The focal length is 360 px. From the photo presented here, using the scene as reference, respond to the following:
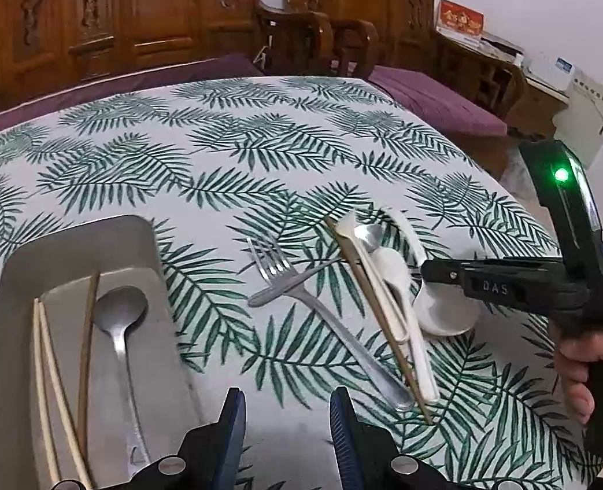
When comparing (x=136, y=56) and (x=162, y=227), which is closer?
(x=162, y=227)

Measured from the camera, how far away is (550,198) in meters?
0.170

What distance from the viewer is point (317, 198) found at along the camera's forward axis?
0.375m

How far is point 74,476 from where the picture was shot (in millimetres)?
147

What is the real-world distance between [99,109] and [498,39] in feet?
6.109

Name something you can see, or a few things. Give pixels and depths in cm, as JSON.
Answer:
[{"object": "grey metal tray", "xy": [82, 258], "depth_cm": 24.4}]

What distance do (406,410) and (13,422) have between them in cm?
25.9

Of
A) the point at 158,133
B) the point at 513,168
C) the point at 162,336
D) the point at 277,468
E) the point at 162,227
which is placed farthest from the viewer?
the point at 513,168

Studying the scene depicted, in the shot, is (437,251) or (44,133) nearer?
(437,251)

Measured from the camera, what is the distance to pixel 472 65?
122.5 cm

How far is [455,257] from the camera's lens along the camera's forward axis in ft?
1.119

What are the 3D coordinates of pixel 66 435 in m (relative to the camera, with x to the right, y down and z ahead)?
(-0.151, 0.113, 0.164)

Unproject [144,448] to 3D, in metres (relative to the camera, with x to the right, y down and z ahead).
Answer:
(-0.095, 0.118, 0.172)

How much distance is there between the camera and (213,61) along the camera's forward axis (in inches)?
44.17

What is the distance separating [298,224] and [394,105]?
45.0cm

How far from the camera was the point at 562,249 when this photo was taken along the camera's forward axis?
0.166 m

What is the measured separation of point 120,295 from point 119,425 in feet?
0.333

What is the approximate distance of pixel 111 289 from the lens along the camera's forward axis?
0.252 meters
